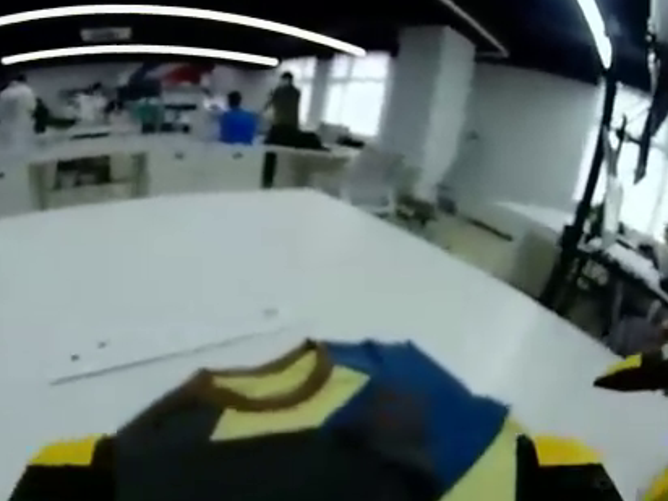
Which object, the dark grey sleeve at x=266, y=498 or the thin pale strip at x=169, y=349, has more distance to the camera? The thin pale strip
Give an estimate of the distance between the dark grey sleeve at x=266, y=498 and point x=205, y=182. Roughly is fine. 7 feet
Point x=205, y=182 vs point x=565, y=256, which is nearer the lens? Point x=565, y=256
